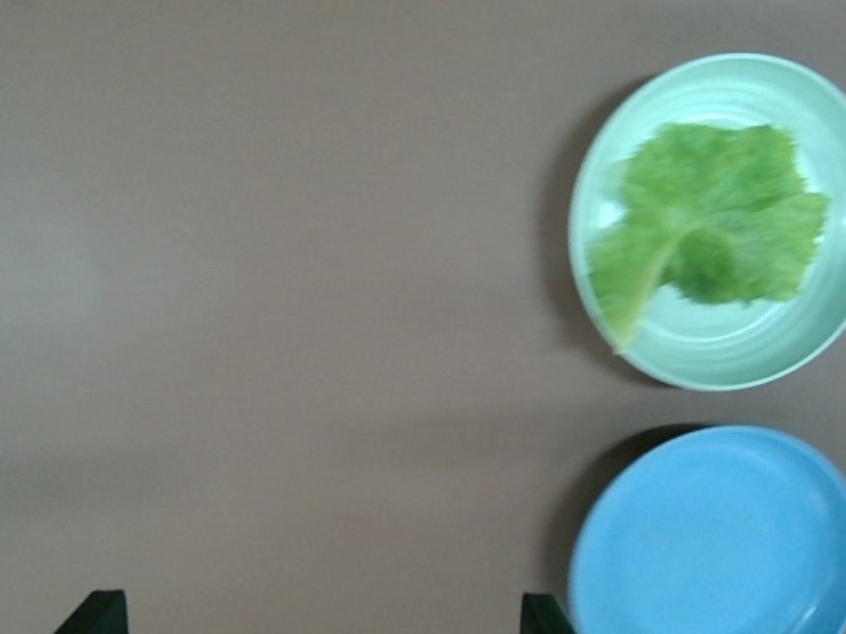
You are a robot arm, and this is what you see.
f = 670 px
To push the lettuce leaf toward the gripper, which side of it should your hand go on, left or right, as seen from the camera? right
One statement says the lettuce leaf is right of the image centre; another says it is left. Which should be accepted, the second or the first? the first
If someone accidentally deleted half the image and the plate seen at <717, 564> vanished, which half went, right or left? right
